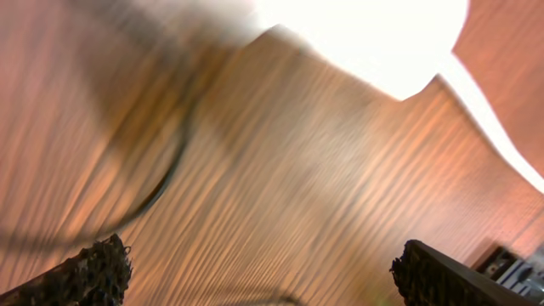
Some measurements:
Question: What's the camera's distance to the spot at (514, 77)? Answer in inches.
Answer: 8.2 inches

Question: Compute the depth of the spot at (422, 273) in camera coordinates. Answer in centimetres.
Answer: 8.4 centimetres

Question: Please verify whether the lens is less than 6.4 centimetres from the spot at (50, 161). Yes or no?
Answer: no

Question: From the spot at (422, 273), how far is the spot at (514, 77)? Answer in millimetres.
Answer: 211 millimetres

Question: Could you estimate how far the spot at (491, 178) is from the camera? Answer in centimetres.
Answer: 24.9 centimetres

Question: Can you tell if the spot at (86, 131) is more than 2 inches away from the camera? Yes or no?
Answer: yes

